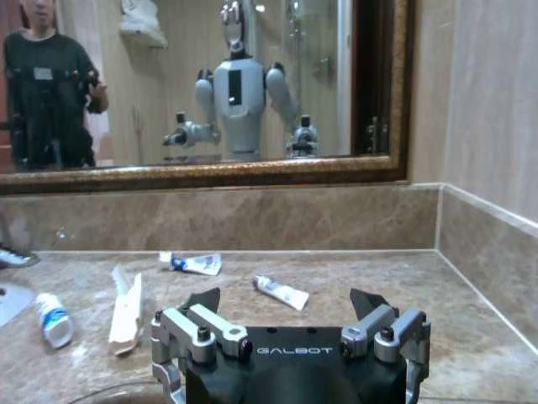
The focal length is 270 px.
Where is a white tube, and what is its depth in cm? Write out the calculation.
Position in the image: (282, 293)
Edges: (253, 281), (306, 303)
Apparent size = sqrt((306 - 253)**2 + (303 - 281)**2) = 57 px
True size ~ 11.2 cm
Distance = focal length * true size / apparent size = 270 * 11.2 / 57 = 53.1 cm
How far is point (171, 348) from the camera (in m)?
0.15
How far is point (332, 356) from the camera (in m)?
0.12
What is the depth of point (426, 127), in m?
0.64
